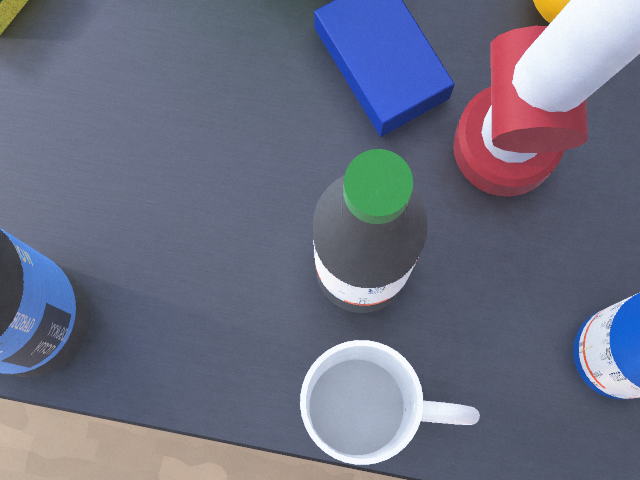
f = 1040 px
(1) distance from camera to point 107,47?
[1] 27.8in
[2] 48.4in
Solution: 1
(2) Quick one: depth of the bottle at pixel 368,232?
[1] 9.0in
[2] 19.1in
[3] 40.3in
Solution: 2
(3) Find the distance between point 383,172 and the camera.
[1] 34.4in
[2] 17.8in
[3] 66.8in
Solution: 2
